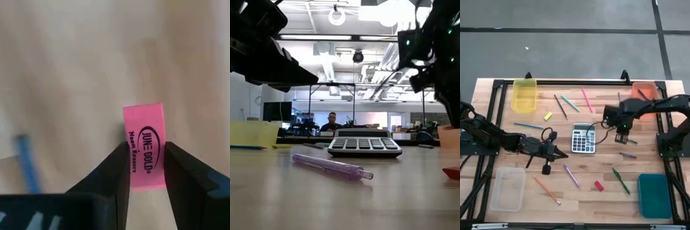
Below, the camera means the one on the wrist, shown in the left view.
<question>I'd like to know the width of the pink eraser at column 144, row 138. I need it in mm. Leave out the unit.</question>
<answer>17</answer>
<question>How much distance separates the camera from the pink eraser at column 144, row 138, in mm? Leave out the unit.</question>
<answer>96</answer>
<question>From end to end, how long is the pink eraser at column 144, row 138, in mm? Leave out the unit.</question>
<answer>42</answer>
